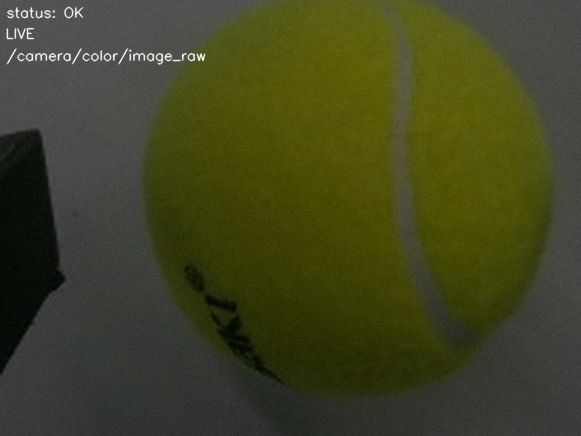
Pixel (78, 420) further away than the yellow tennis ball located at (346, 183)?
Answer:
yes
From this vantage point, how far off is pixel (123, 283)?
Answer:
The depth is 14.0 centimetres.
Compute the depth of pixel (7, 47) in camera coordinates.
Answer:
The camera is 14.2 centimetres from pixel (7, 47).
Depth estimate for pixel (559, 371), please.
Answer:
Its depth is about 13.9 centimetres.
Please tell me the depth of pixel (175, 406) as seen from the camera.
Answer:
It's about 13.9 centimetres away.
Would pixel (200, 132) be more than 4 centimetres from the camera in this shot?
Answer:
yes
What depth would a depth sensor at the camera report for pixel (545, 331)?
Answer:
I'd say 13.9 centimetres.
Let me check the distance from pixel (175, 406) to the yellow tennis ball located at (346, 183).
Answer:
I'd say 8.4 centimetres.
